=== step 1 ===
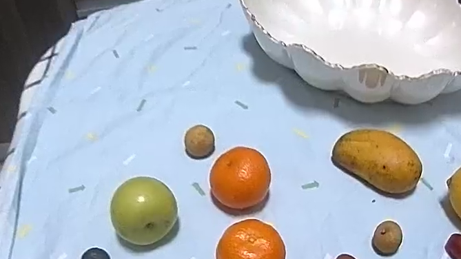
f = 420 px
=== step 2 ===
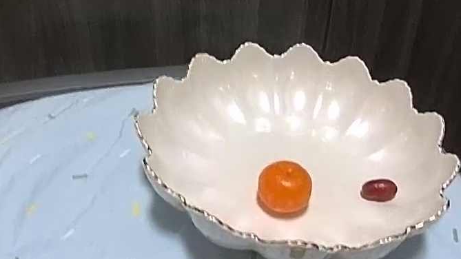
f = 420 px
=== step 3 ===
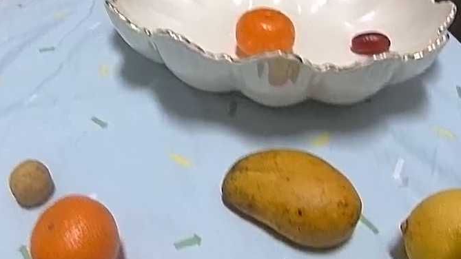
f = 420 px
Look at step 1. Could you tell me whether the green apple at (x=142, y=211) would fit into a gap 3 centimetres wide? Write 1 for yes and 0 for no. 0
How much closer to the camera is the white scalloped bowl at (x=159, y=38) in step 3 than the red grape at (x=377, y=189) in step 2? 11 centimetres.
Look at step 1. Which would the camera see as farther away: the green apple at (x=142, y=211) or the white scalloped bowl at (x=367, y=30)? The white scalloped bowl.
